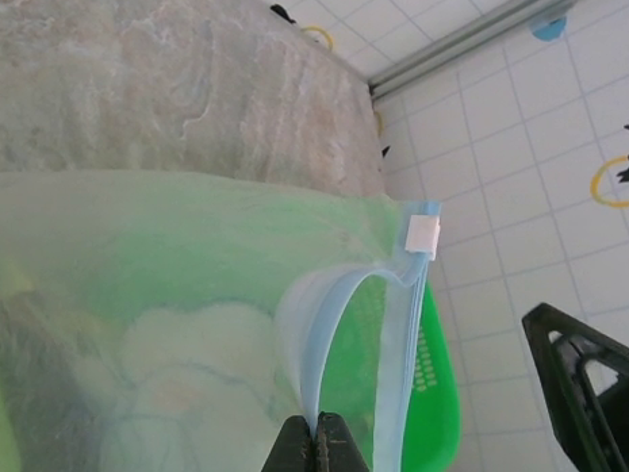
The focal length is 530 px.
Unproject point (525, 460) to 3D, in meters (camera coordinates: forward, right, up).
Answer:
(0.701, 0.285, -0.303)

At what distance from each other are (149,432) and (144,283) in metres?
0.079

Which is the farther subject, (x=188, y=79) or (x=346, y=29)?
(x=346, y=29)

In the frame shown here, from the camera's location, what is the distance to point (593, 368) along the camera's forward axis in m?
0.663

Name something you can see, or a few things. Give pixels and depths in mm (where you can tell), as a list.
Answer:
- light-blue zipper (342, 287)
- basket (437, 380): 548 mm

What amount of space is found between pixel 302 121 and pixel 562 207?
37.6cm

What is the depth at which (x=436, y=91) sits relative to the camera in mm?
877

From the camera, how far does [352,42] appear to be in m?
0.829

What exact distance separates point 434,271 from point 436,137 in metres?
0.217

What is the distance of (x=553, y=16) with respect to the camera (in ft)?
2.536

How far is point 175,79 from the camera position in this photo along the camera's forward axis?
1.641ft

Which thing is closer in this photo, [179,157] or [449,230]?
[179,157]

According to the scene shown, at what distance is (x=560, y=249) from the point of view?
0.724 meters

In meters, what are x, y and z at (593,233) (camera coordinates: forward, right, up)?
(0.703, 0.368, 0.003)

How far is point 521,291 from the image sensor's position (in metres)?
0.744

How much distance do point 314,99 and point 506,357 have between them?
1.455ft

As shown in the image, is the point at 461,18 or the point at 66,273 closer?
the point at 66,273

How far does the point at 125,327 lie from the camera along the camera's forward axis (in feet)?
0.927
